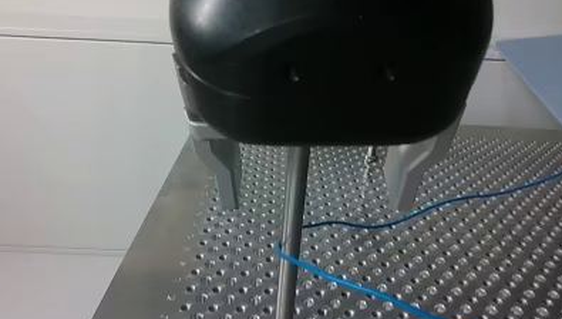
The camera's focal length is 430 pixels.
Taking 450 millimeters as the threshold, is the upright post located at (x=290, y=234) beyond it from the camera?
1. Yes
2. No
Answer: 2
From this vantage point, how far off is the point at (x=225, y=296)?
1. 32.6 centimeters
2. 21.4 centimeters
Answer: 1
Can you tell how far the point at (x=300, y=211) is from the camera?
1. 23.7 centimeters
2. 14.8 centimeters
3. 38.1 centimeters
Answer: 1
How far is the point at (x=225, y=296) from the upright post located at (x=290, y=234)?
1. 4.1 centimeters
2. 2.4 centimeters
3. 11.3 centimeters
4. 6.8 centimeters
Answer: 3
